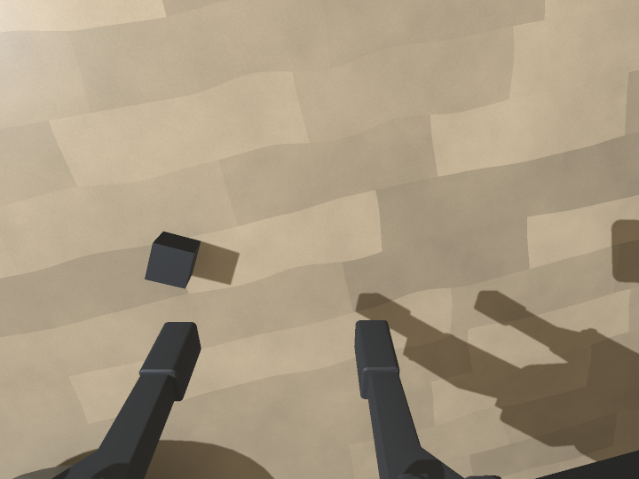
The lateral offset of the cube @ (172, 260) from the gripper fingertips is 2.2 in left.
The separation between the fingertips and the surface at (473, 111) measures 6.0 in.
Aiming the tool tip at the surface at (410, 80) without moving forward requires 2.4 in right and 2.7 in up.
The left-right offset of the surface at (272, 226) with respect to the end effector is 0.4 in left.
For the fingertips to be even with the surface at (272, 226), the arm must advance 3.3 in.
